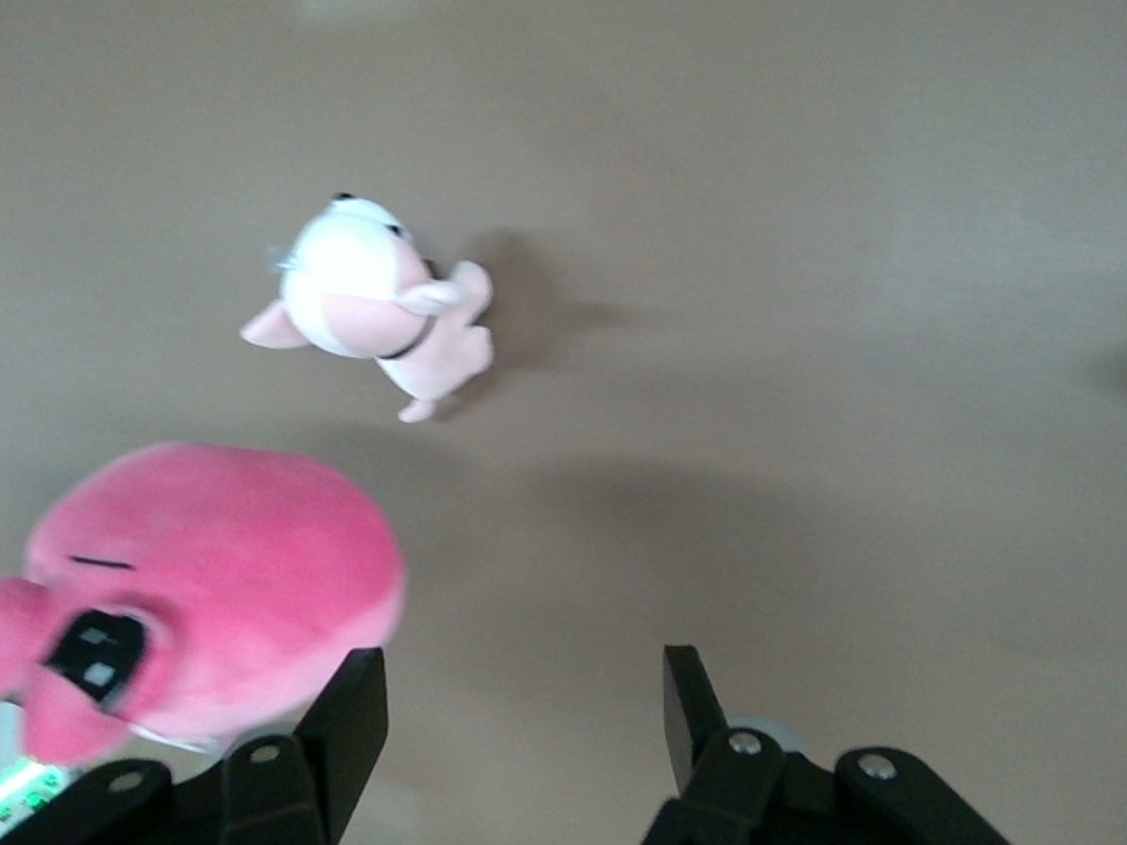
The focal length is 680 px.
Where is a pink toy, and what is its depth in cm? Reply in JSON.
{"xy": [205, 581], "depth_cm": 27.3}
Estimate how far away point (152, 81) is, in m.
0.691
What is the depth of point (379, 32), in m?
0.595
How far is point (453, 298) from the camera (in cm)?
46.7
